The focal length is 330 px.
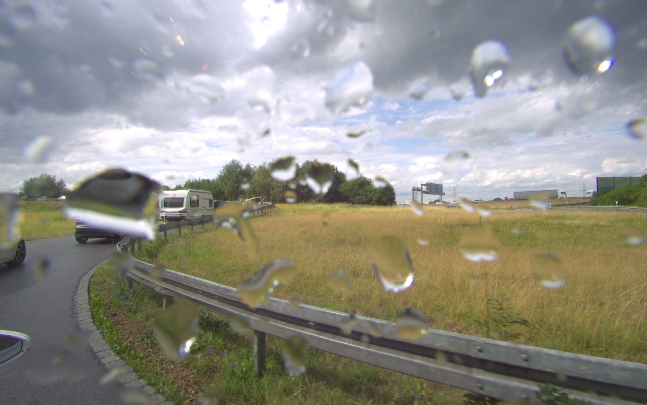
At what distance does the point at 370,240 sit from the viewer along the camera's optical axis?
18.1 m

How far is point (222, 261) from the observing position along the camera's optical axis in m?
9.52

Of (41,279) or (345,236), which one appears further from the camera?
(345,236)

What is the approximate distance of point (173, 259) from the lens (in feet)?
28.0

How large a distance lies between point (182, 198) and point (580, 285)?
24.5m

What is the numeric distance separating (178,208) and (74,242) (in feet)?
36.0

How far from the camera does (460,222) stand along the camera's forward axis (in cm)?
2574

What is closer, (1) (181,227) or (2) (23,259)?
(2) (23,259)

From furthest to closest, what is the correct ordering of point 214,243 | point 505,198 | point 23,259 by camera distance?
point 505,198 > point 214,243 > point 23,259

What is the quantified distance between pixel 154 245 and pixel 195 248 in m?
1.55

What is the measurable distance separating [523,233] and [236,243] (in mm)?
15645

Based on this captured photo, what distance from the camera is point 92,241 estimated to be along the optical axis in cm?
1439

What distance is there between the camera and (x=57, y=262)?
9.30 meters

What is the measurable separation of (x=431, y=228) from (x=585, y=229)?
1009 centimetres

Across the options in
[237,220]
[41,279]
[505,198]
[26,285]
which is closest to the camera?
[26,285]

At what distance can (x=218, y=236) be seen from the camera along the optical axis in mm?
17285

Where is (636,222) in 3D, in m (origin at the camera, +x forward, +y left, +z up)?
(23.19, -21.87, -0.96)

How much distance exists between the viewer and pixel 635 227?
71.2ft

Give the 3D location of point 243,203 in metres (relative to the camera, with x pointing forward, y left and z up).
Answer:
(63.54, 15.36, 0.97)

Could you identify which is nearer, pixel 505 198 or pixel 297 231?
pixel 297 231

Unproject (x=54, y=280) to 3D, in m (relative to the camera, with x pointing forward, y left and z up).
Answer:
(7.01, 5.72, -1.47)

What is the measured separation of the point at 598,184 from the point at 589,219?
199 feet

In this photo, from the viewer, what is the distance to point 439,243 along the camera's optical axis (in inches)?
728
